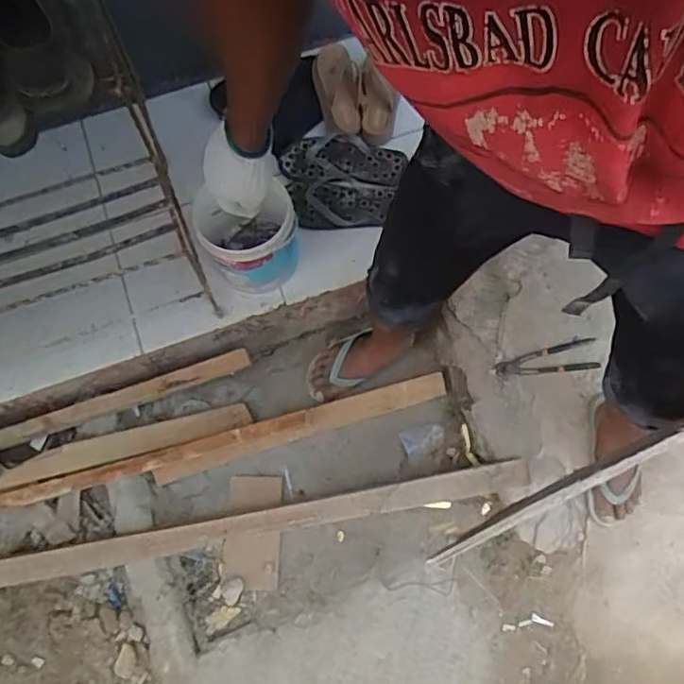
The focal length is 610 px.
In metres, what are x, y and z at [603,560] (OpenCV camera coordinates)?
(0.570, 0.477, 1.337)

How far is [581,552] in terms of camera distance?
4.375 ft

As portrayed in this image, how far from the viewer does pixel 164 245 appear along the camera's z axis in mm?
1038

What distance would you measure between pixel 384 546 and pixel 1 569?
800 millimetres

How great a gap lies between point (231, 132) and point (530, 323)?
827 mm

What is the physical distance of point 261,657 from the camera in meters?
1.25

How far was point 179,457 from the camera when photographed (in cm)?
127.3

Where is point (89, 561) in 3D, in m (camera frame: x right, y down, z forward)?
(-0.533, 0.463, 1.292)

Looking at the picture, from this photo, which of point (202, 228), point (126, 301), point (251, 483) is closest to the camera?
point (202, 228)

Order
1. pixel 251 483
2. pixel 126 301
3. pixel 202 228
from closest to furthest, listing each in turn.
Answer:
pixel 202 228, pixel 126 301, pixel 251 483

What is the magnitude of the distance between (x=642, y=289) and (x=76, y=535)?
1.24 meters

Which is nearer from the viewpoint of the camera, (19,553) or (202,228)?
(202,228)

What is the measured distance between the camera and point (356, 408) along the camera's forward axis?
1.37 meters

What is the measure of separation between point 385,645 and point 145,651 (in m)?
0.49

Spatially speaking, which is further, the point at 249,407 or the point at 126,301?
the point at 249,407

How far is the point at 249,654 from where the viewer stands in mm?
1250

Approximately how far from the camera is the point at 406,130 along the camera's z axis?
1.37 meters

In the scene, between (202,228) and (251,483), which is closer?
(202,228)

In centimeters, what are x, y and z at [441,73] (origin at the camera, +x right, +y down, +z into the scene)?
(5.4, -14.7, 33.5)

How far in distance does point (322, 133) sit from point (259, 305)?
415 mm

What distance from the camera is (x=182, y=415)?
138.5 centimetres

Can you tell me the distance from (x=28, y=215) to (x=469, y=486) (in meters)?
1.00

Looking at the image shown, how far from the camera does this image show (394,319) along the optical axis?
103.7cm
